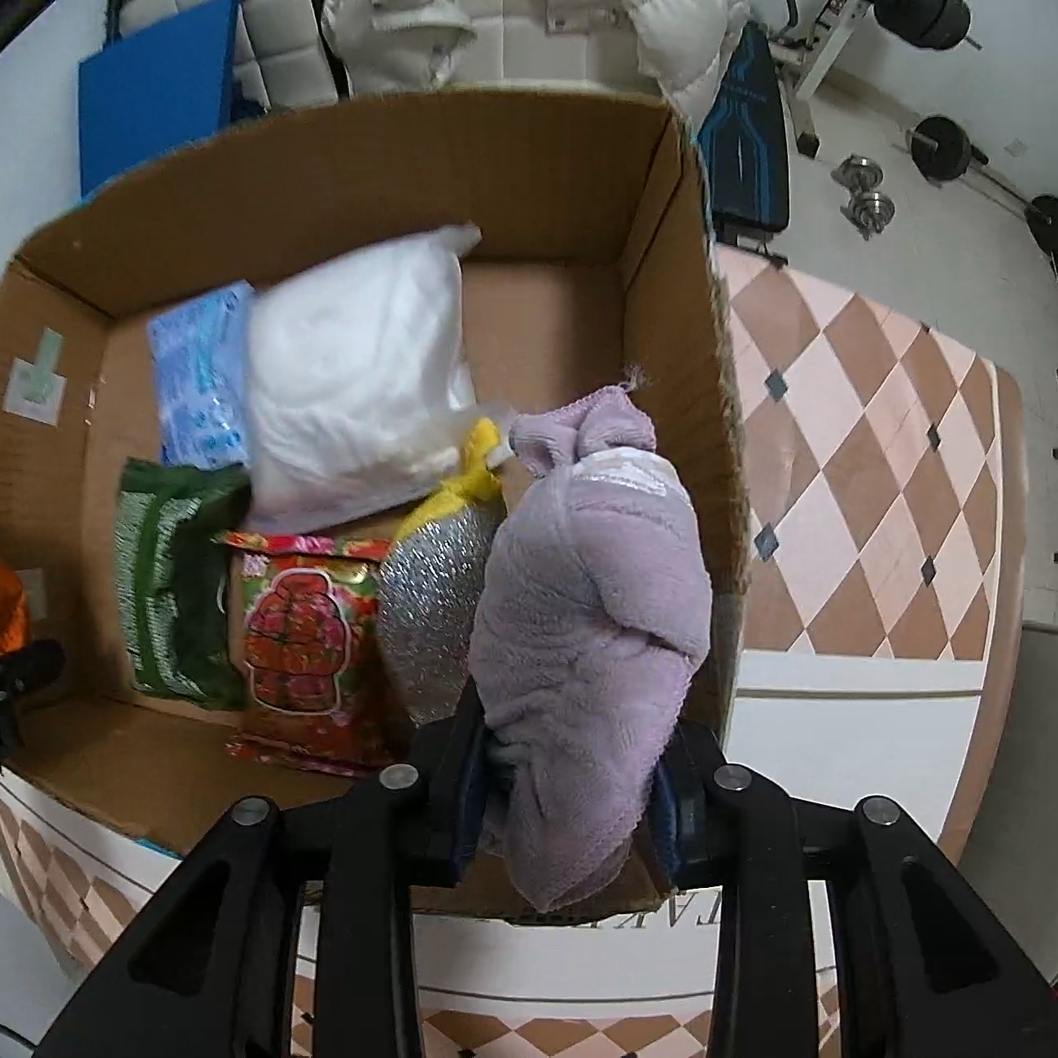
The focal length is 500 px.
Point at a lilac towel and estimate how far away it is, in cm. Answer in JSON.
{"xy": [588, 644], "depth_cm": 8.1}
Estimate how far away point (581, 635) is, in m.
0.08
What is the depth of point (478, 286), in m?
0.20
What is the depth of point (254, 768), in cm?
17.3
